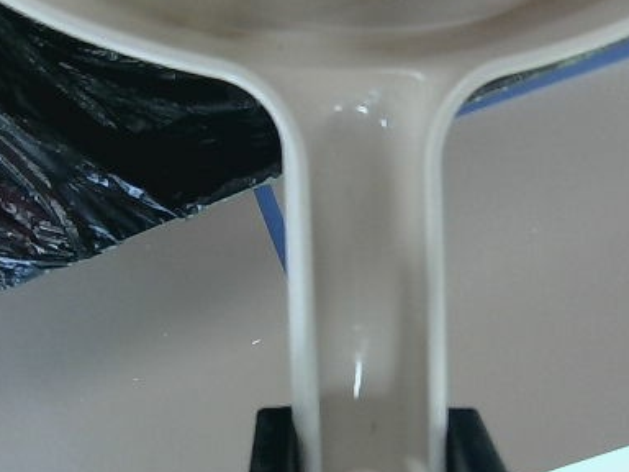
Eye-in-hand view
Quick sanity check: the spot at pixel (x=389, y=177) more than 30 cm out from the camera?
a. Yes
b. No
b.
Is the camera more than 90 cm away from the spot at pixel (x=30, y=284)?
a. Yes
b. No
b.
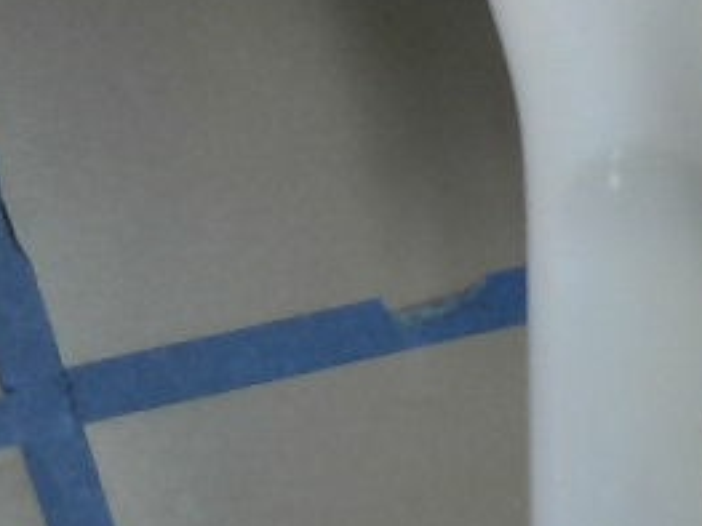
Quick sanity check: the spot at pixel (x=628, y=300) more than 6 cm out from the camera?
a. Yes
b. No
a.
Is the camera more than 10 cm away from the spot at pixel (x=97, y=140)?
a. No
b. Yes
b.
